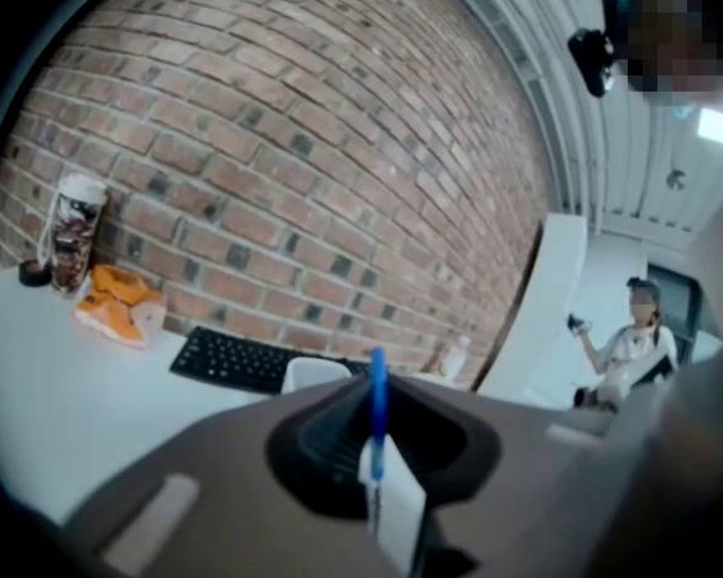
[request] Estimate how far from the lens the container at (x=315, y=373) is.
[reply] That's 10.1 inches.
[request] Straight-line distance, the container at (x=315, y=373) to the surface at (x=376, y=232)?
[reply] About 12.1 inches apart.
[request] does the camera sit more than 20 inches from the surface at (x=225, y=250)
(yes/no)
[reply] No.
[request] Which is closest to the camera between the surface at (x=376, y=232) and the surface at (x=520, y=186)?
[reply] That's the surface at (x=376, y=232).
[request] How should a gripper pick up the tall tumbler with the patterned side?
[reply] Grip it around its sides, keeping it upright.
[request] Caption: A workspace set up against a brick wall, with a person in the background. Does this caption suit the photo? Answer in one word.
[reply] Yes
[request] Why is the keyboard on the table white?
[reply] The keyboard is actually black, not white.
